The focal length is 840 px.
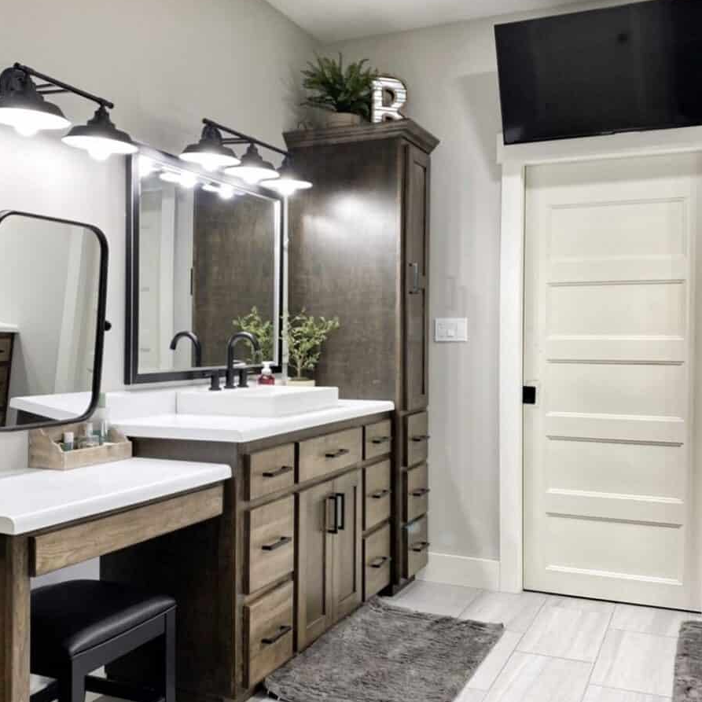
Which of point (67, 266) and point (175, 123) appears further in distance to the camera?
point (175, 123)

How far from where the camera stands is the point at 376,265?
3668 millimetres

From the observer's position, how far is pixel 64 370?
2.51 metres

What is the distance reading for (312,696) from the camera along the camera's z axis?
2.62 meters

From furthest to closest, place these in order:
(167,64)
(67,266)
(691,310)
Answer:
1. (691,310)
2. (167,64)
3. (67,266)

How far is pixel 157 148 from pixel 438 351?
1.65 metres

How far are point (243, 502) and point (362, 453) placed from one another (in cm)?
91

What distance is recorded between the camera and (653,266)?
11.9ft

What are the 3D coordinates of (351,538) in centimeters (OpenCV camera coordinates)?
(0, 72, 324)

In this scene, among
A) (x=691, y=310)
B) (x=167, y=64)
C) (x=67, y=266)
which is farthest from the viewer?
(x=691, y=310)

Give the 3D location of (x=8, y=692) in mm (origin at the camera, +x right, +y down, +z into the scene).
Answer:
(-729, 727, 1788)

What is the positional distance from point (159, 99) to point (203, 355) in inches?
37.2

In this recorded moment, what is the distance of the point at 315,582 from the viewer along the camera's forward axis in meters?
2.97

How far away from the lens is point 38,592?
2.27m

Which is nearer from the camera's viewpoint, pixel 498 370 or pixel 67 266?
pixel 67 266

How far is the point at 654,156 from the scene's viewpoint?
362cm

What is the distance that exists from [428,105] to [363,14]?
507mm

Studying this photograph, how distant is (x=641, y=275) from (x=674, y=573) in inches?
50.8

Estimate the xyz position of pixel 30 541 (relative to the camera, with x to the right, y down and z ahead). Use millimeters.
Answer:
(-694, 412, 1820)

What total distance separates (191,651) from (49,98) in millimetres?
1726

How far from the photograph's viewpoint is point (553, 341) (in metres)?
3.81

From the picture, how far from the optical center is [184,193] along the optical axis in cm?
309

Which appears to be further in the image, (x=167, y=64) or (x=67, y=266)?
(x=167, y=64)
